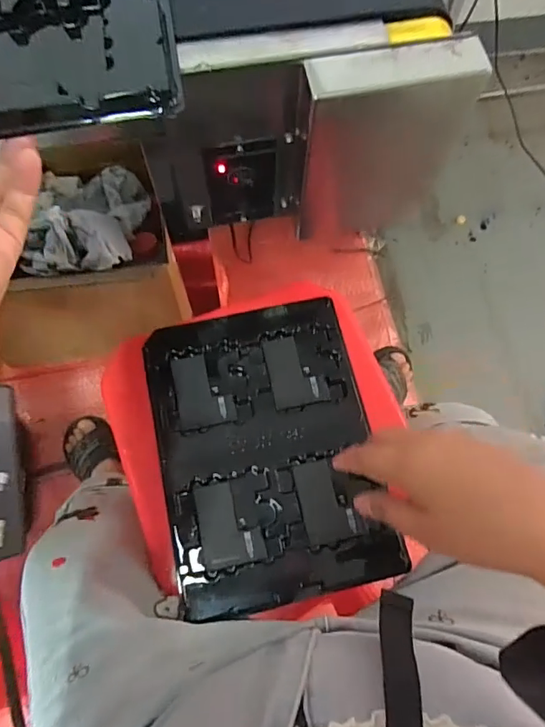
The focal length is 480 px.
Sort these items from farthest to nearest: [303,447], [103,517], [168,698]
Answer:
1. [103,517]
2. [303,447]
3. [168,698]

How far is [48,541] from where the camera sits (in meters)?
0.536

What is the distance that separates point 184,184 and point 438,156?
1.029m

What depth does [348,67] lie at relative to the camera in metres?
0.322

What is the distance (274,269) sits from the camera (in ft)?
3.546

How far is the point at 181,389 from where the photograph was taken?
510mm

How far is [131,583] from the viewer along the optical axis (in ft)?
1.544

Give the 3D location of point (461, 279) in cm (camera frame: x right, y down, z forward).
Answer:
(46.5, -20.8, 119.2)

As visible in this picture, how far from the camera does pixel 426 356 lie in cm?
109.8

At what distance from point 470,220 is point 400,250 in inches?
8.05

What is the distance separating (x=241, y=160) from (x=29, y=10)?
0.168m

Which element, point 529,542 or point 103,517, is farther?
point 103,517

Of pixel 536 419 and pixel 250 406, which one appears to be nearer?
pixel 250 406

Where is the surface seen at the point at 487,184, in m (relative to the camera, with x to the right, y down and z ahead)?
(0.549, -0.458, 1.239)

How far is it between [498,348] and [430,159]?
0.511 m

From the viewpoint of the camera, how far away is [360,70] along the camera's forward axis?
323 millimetres

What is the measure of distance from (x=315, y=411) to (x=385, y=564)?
160 mm

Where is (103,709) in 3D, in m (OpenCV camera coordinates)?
(-0.133, 0.272, 0.381)

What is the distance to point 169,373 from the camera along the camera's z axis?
516 mm

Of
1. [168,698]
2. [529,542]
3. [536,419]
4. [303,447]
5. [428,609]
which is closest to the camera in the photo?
[529,542]

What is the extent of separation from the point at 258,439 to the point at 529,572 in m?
0.293

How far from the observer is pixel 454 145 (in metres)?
1.259

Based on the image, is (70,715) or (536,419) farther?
(536,419)
